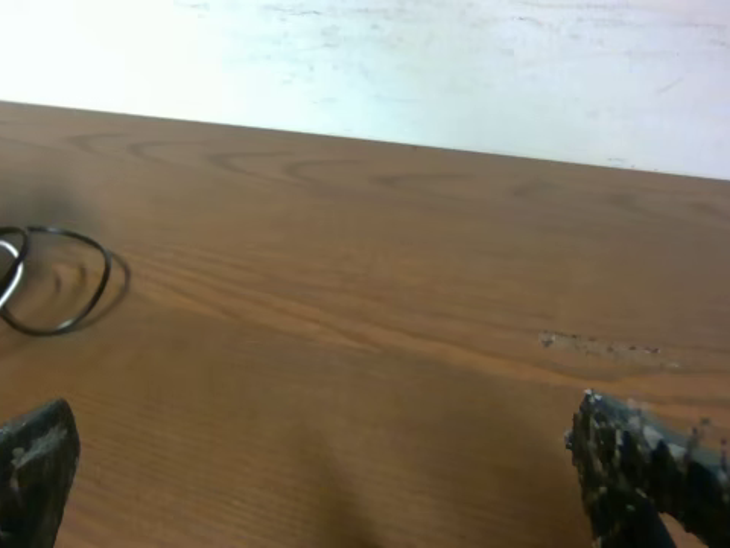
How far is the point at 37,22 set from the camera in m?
0.608

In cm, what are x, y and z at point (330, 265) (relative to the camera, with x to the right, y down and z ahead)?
(-2.8, -0.7, 39.0)

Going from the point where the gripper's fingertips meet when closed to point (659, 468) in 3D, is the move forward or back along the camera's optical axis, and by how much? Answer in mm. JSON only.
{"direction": "back", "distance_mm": 18}

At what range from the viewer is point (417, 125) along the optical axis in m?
0.572

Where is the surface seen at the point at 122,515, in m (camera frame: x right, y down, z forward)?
(-0.115, 0.114, 0.222)

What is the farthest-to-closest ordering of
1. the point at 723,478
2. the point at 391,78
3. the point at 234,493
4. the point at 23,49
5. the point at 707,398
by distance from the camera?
1. the point at 23,49
2. the point at 391,78
3. the point at 707,398
4. the point at 234,493
5. the point at 723,478

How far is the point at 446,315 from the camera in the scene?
34.9cm

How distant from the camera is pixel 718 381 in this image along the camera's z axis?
31.3 centimetres

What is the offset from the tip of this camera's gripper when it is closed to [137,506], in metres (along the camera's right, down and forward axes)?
(-0.099, 0.077, 0.132)

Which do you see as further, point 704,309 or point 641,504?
point 704,309

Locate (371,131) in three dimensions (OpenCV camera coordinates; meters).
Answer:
(0.007, -0.169, 0.588)

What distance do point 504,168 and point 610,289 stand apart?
20.6 cm

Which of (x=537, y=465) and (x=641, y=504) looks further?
(x=537, y=465)

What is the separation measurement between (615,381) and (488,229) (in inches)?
6.85

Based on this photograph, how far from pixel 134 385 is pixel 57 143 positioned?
436 mm

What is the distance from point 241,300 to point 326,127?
32.1cm

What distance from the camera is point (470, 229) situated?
1.449ft

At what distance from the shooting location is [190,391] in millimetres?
283

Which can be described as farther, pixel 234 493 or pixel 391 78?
pixel 391 78

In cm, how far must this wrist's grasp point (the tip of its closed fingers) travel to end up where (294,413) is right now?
18.9

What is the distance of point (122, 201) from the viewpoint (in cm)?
45.9

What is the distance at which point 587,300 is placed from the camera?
0.369m

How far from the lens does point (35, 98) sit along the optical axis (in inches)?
26.62

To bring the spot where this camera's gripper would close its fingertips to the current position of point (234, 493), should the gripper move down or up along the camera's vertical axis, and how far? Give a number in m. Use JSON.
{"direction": "down", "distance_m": 0.073}

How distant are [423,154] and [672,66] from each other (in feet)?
0.793

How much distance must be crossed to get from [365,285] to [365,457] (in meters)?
0.144

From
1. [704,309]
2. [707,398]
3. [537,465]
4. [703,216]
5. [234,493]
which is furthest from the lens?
[703,216]
